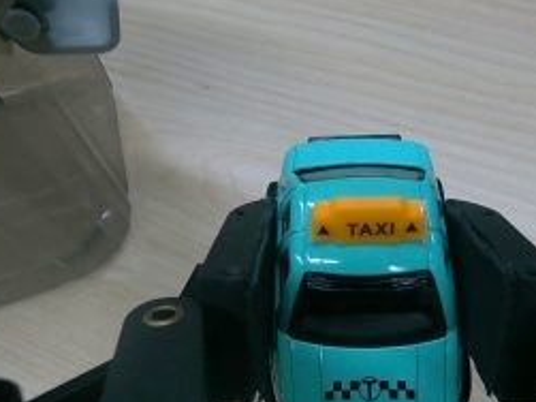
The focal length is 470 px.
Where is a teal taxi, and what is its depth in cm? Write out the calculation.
Location: (366, 302)
Edges: (276, 292), (451, 292)
Span in pixels = 451 − 276 = 175 px
True span ≈ 3.0 cm
Distance from the camera = focal length × true span / span in pixels = 470 × 3.0 / 175 = 8.1 cm
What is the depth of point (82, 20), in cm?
12.0
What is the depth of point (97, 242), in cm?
19.6
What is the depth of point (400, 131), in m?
0.23
